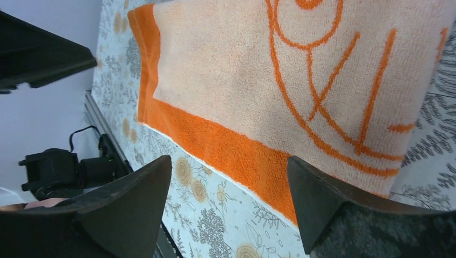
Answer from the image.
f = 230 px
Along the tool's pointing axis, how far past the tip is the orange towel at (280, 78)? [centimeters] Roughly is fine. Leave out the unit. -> 7
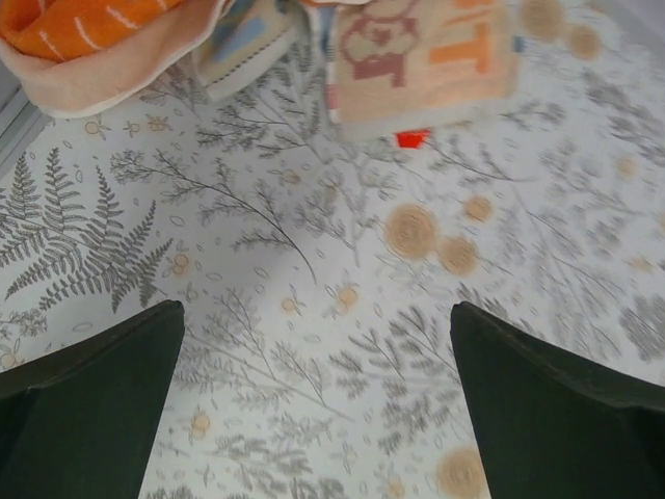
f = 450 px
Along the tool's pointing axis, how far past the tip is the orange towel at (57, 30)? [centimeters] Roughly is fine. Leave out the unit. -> 19
